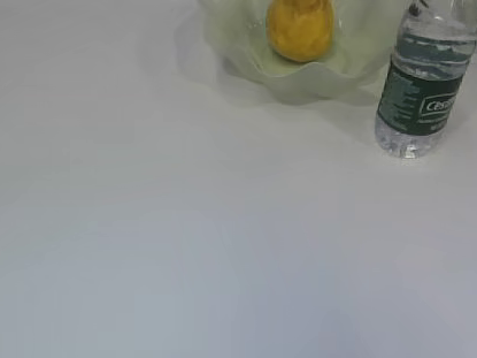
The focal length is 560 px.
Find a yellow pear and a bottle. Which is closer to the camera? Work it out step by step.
Yellow pear: pixel (299, 23), depth ≈ 54.3 cm
Bottle: pixel (440, 29), depth ≈ 41.0 cm
Compare the depths: 41.0 < 54.3
Closer: bottle
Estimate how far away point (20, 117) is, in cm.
52.2
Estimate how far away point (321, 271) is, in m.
0.42
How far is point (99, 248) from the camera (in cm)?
42.7
